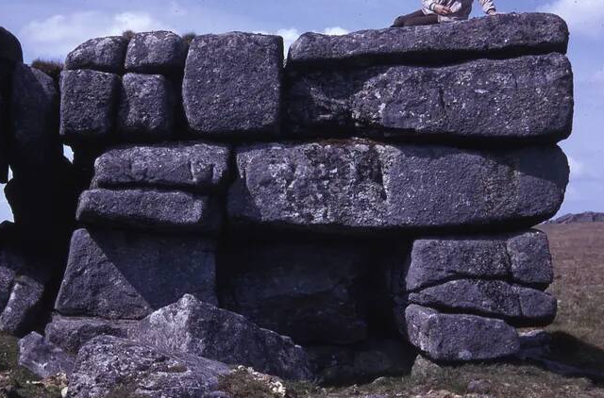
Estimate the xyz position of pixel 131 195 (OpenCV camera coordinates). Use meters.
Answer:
(-2.76, -0.05, 13.72)

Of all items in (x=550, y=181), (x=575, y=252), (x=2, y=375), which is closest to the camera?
(x=2, y=375)

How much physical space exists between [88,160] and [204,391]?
7.90 meters

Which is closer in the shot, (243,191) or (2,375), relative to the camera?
(2,375)

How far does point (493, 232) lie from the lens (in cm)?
1423

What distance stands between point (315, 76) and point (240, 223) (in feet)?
9.17

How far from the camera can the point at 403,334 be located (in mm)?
14737

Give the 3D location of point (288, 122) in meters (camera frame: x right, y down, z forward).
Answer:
(-0.23, -1.31, 14.56)

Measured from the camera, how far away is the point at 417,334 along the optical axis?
1385cm

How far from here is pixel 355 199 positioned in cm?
1404

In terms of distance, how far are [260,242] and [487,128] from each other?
4400mm

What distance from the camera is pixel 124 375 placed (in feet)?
30.2

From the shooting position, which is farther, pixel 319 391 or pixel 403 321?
pixel 403 321

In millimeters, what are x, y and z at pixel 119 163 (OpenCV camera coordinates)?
(-3025, -583, 13978)

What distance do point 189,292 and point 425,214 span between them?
13.4 feet

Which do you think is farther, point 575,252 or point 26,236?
point 575,252

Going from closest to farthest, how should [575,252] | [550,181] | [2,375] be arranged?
[2,375]
[550,181]
[575,252]

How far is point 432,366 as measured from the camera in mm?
13567

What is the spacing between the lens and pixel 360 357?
1500cm

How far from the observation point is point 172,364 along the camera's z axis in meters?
9.52

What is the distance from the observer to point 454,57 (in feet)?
46.2

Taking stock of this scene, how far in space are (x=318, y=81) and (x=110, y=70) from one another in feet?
11.7

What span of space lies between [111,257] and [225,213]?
204cm
